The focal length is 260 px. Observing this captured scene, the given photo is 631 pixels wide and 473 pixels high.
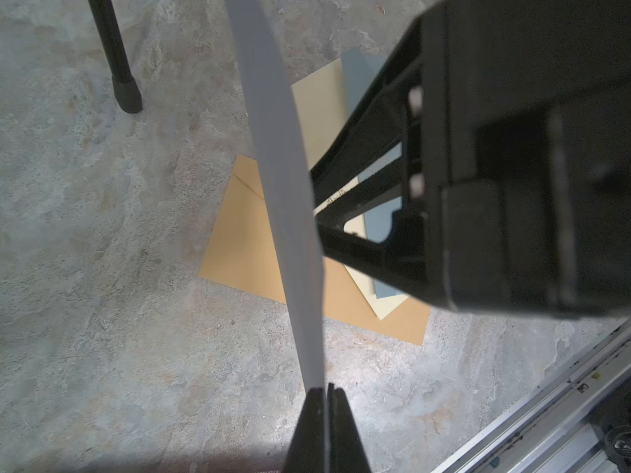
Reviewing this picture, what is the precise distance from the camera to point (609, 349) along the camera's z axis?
0.891 feet

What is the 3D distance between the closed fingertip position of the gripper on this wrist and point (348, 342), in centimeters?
15.3

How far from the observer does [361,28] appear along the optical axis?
0.270 metres

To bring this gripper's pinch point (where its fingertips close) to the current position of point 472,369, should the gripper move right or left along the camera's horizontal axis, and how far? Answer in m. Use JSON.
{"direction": "right", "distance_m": 0.152}

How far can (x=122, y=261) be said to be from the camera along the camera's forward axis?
0.734 ft

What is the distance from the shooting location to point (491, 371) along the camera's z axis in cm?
25.3

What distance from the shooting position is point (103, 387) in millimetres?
212

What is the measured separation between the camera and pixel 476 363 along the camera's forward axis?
0.252m

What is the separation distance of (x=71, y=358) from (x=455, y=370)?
333mm

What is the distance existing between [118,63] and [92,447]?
0.274m

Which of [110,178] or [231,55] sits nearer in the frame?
[110,178]

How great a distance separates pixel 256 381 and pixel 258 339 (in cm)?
3.3

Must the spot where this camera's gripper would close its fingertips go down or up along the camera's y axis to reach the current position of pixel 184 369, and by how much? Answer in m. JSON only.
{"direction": "down", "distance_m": 0.049}

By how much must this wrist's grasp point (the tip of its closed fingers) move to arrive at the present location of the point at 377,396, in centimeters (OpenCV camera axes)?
(5.3, 8.5, 14.4)

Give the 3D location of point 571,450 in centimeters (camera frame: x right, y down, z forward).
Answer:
(26.6, 20.8, 25.0)

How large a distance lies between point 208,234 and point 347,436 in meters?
0.201

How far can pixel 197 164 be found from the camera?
9.39 inches

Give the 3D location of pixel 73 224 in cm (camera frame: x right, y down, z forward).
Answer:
(-19.2, -0.9, 22.2)

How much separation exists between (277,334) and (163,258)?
113mm

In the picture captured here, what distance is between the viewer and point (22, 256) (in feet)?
0.708

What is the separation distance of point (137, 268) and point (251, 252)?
0.091m

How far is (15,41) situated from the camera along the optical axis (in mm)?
231

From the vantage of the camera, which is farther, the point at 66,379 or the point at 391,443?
the point at 391,443

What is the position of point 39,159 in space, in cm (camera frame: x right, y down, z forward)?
(-21.8, -5.7, 22.4)

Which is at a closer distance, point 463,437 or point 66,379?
point 66,379
